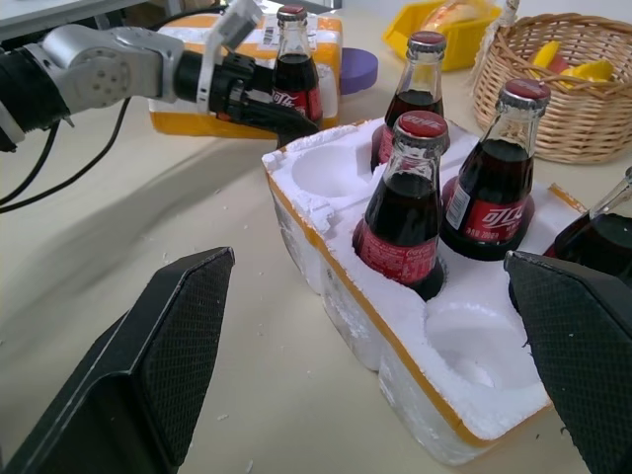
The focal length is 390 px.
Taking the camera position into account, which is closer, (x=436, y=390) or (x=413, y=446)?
(x=436, y=390)

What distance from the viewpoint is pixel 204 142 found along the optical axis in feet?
1.724

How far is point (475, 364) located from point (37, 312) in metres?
0.361

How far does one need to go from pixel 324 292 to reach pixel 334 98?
286 millimetres

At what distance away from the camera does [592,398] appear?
0.068 meters

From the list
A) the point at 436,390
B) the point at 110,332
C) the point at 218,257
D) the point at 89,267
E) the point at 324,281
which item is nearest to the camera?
the point at 110,332

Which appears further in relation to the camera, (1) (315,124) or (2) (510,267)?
(1) (315,124)

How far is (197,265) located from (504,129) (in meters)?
0.215

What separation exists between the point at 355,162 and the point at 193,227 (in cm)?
18.8

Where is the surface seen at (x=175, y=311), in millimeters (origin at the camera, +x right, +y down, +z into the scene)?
(-24, 13, 68)

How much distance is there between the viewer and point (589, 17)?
1.658 feet

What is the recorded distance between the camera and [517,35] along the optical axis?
1.751ft

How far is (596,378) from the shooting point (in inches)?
2.64

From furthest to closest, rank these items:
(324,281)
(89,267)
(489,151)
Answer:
(89,267) > (324,281) > (489,151)

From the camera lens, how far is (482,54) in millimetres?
541

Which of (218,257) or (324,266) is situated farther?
(324,266)

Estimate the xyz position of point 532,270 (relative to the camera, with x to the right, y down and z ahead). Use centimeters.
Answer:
(5.2, 0.8, 9.1)

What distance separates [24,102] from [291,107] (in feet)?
0.754

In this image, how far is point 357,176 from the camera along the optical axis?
13.49 inches

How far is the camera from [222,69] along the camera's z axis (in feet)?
1.226

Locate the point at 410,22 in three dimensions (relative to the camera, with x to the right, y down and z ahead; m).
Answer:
(0.169, -0.371, 0.668)

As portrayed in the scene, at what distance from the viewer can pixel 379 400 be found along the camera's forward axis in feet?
0.924

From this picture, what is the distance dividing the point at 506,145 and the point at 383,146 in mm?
115
